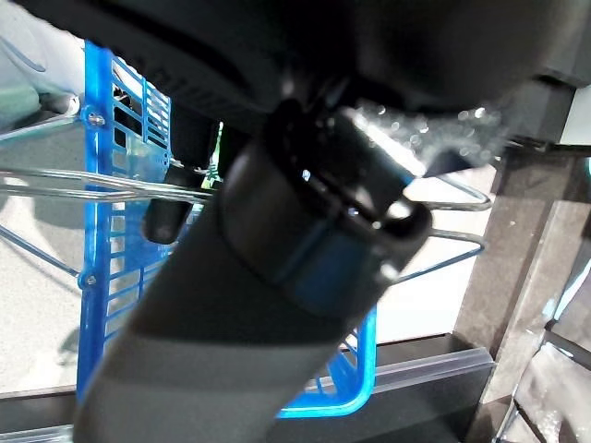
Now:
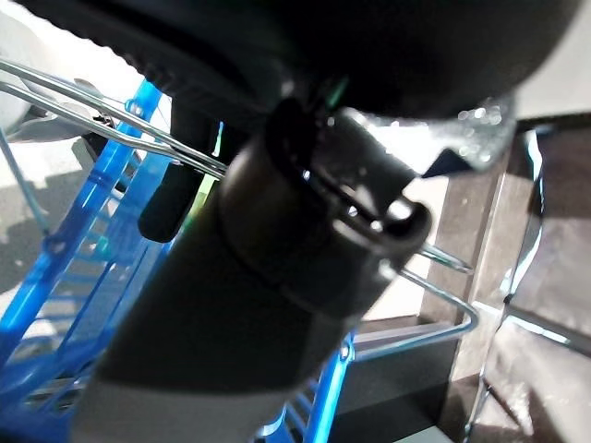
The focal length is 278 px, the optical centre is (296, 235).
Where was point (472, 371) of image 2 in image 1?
[504, 393]
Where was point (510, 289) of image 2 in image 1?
[553, 315]
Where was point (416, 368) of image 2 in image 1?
[447, 394]
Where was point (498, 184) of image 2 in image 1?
[551, 211]
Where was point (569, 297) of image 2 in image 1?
out of view
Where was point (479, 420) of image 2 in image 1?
[506, 437]
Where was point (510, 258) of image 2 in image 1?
[556, 286]
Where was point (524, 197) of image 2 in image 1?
[578, 223]
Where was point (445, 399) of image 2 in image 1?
[474, 419]
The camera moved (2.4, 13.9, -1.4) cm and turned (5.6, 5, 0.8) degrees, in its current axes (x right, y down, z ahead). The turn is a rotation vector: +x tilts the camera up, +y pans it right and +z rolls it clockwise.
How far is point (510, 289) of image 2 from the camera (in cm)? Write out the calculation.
In image 1: (553, 315)
Lens distortion: small
Without the rotation = (553, 315) rotated by (-5.6, -5, -0.8) degrees = (519, 335)
Parallax in y = 335 − 289 = 46 px
Pixels from centre = 335 − 235 = 100 px
Depth = (focal length × move down − pixels from centre × move ahead) / parallax = (278 × 13.9 − 100 × (-1.4)) / 46 = (3864.2 − (-140)) / 46 = 4004.2 / 46 = 87.0 cm
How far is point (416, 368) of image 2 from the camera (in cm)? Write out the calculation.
In image 1: (447, 394)
Lens distortion: small
Without the rotation = (447, 394) rotated by (-5.6, -5, -0.8) degrees = (427, 422)
Parallax in y = 422 − 368 = 54 px
Pixels from centre = 422 − 235 = 187 px
Depth = (focal length × move down − pixels from centre × move ahead) / parallax = (278 × 13.9 − 187 × (-1.4)) / 54 = (3864.2 − (-261.8)) / 54 = 4126 / 54 = 76.4 cm
